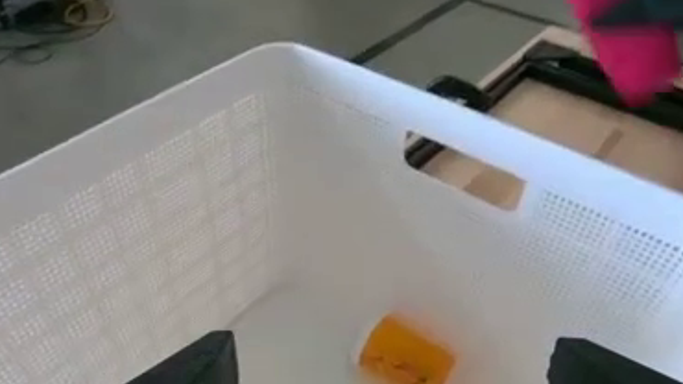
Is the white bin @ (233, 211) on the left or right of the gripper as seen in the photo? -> Left
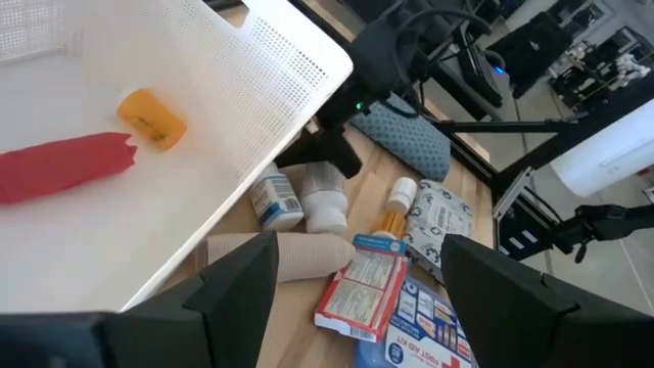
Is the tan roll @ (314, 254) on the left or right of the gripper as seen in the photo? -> Left
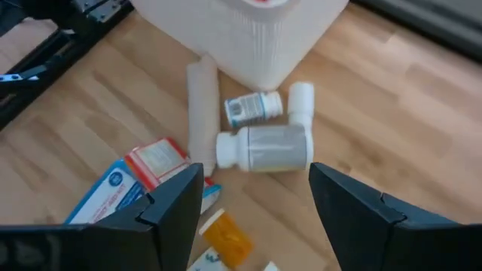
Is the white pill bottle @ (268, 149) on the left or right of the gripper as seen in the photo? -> Right
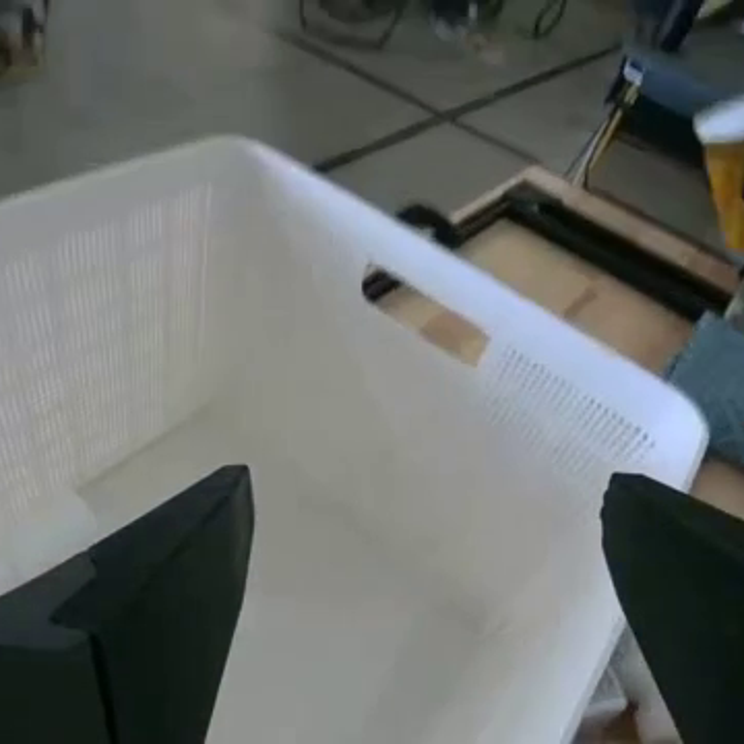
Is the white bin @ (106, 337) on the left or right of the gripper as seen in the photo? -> Left
